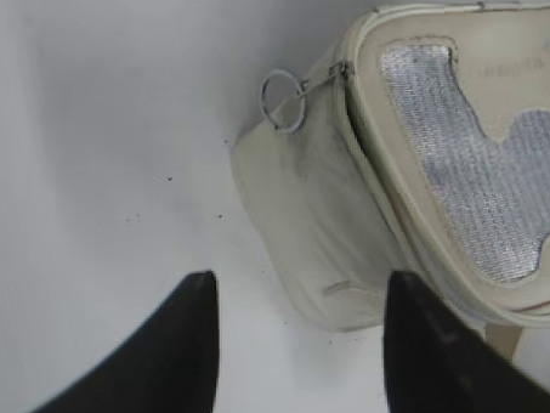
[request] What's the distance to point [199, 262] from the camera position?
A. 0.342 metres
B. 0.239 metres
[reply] A
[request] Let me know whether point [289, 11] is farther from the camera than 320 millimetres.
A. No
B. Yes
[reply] B
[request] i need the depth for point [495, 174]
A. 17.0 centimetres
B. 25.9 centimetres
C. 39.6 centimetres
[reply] B
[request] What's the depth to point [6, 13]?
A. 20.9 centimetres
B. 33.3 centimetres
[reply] B
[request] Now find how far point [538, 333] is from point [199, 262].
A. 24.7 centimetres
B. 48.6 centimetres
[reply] A
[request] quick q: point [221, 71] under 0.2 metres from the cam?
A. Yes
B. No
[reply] B
